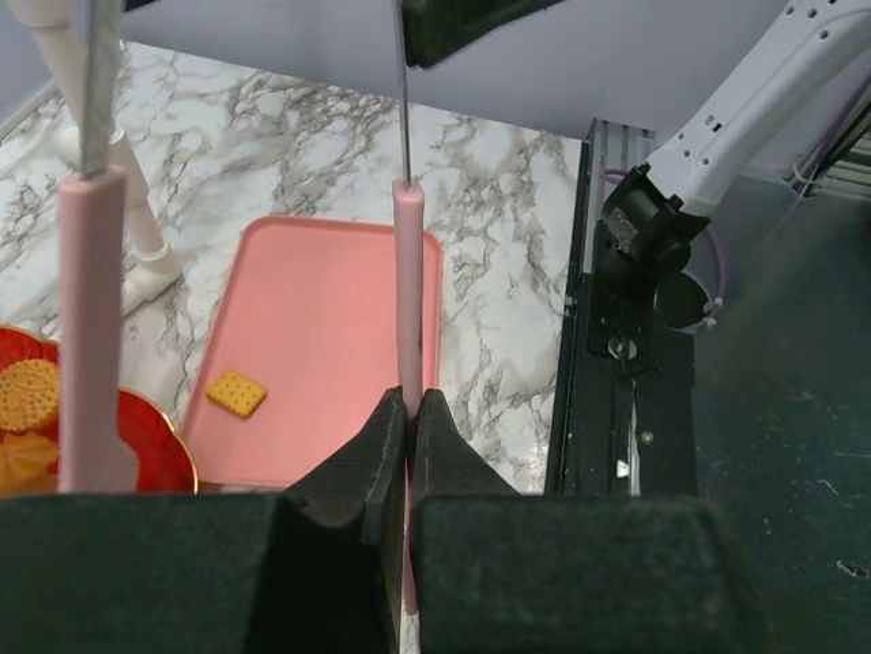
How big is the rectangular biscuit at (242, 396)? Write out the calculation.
True size ≈ 4.7 cm
Edge pixels: (215, 380), (257, 406)
Size in the image = sqrt((257 - 215)^2 + (406 - 380)^2) = 49 px
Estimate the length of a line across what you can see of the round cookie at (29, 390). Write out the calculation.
True size ≈ 4.6 cm
Edge pixels: (29, 360), (29, 429)
Size in the image = 429 - 360 = 69 px
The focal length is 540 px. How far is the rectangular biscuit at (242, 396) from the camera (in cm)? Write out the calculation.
Distance = focal length * true size / size in the image = 540 * 4.7 / 49 = 51.8 cm
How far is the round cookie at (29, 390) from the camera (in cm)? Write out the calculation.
Distance = focal length * true size / size in the image = 540 * 4.6 / 69 = 36.0 cm
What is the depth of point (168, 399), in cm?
48.3
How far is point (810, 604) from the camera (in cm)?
44.0
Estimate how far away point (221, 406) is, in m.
0.480
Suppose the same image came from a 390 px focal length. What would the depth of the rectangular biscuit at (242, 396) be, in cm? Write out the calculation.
Distance = focal length * true size / size in the image = 390 * 4.7 / 49 = 37.4 cm
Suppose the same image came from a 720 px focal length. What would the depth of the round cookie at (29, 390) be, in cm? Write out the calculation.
Distance = focal length * true size / size in the image = 720 * 4.6 / 69 = 48.0 cm
